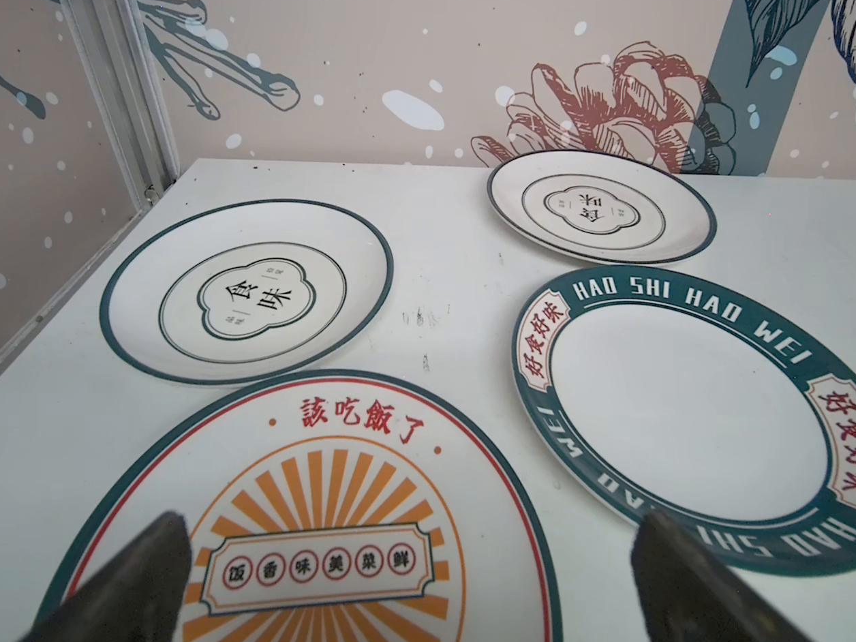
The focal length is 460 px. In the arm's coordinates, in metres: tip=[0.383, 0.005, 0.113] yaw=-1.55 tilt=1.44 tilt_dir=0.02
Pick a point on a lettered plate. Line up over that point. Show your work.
Lettered plate: at (705, 416)
Spot straight below the gripper: below the image
Gap right in the image ≈ 0.155 m
Gap up in the image ≈ 0.106 m
Image right, in the arm's axes = (cos(yaw), sin(yaw)) = (cos(-1.55), sin(-1.55)) = (0.021, -1.000)
Image up, in the arm's axes = (-sin(yaw), cos(yaw)) = (1.000, 0.021)
Move = gap right × image right + gap up × image up = 0.155 × (0.021, -1.000) + 0.106 × (1.000, 0.021) = (0.109, -0.153) m
Target = tip + move = (0.383, 0.005) + (0.109, -0.153) = (0.492, -0.148) m
Distance to move = √(0.109² + (-0.153)²) = 0.188 m
Lined up before the move (within 0.02 m)? 0.188 ≥ 0.02, so no
